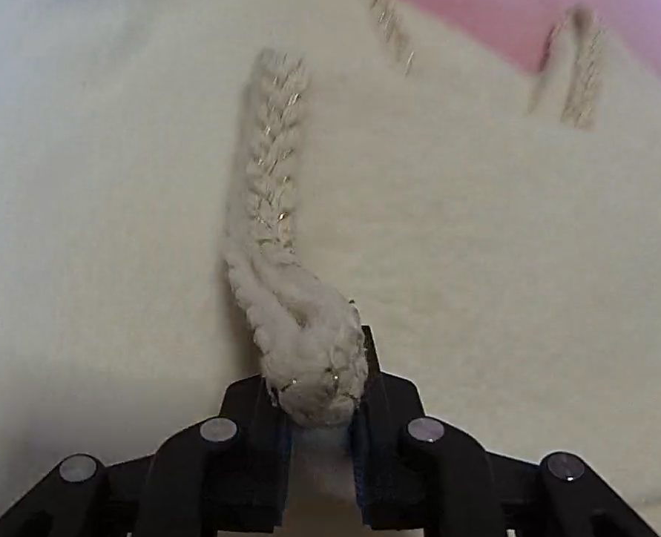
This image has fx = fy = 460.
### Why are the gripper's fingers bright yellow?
The gripper's fingers are black, not bright yellow.

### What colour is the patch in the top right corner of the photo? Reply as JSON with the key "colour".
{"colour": "pink"}

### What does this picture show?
A black two-fingered gripper is pinching a fluffy off-white knitted or braided strip with glittery threads, over cream-coloured fabric.

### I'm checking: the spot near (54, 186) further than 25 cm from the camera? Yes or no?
no

